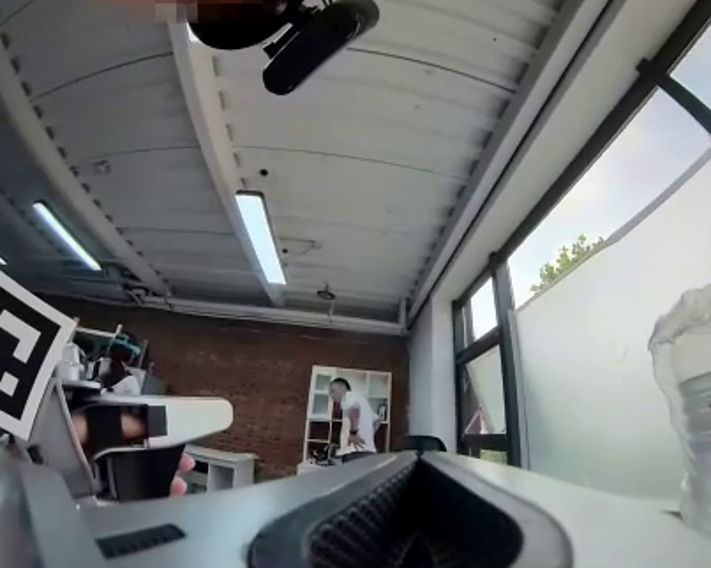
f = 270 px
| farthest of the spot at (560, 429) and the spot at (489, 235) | The spot at (489, 235). |
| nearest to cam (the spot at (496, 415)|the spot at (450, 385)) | The spot at (496, 415). |
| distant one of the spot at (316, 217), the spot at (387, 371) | The spot at (387, 371). |
